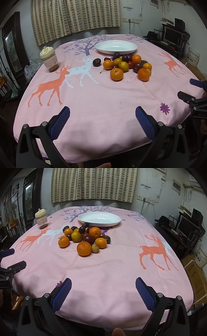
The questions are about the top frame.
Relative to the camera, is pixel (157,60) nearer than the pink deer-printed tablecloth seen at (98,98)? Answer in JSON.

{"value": false}

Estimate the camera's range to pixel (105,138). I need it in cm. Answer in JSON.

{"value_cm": 12.7}

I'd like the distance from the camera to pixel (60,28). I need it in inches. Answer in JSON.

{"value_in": 31.9}

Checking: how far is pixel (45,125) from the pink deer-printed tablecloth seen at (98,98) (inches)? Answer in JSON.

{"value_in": 6.2}

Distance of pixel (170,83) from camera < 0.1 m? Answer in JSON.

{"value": false}

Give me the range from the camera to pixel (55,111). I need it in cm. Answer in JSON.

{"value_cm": 18.5}

